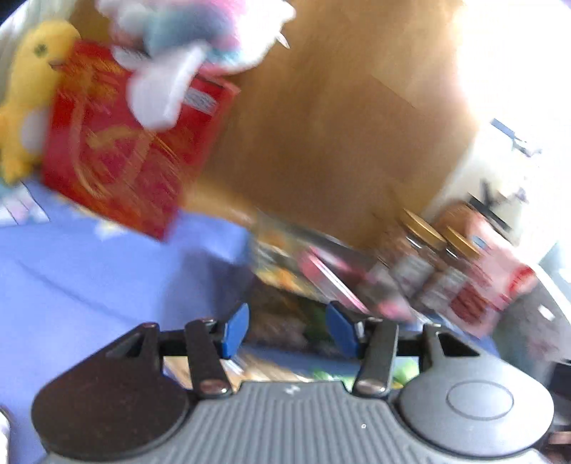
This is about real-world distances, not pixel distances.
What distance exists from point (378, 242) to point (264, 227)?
0.845 ft

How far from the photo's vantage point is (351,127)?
0.357 meters

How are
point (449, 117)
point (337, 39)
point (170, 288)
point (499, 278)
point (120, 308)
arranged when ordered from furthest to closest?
point (499, 278), point (449, 117), point (337, 39), point (170, 288), point (120, 308)

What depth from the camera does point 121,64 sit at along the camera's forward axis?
170mm

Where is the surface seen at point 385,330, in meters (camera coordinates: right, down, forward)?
(0.033, 0.030, 0.088)

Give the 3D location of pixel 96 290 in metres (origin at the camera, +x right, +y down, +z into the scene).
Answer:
(-0.179, 0.041, 0.192)

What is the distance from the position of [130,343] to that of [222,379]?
0.039 m

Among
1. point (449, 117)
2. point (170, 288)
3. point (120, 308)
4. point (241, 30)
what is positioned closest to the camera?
point (241, 30)

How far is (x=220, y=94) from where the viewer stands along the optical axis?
211mm

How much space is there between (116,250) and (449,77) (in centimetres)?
51.3

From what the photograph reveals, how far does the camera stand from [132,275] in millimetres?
228

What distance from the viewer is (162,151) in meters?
0.231

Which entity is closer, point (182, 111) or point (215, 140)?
point (182, 111)

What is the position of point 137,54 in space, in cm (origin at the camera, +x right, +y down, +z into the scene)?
(-14.9, -18.3, 17.2)

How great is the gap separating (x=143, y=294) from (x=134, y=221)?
9.7 cm

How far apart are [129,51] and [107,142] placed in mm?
99

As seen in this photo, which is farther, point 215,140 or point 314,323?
point 215,140

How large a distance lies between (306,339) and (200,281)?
0.128 metres

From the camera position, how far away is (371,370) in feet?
0.218

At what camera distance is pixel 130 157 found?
22.6 cm

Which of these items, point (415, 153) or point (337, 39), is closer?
point (337, 39)

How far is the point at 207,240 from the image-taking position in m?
0.333

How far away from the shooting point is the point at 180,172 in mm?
249
